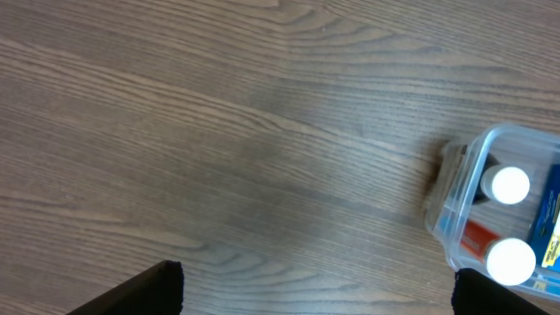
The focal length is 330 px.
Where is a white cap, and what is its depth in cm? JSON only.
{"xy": [509, 260], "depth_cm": 23.1}
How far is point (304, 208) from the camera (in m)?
0.367
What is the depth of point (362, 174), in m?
0.365
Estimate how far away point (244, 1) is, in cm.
35.1
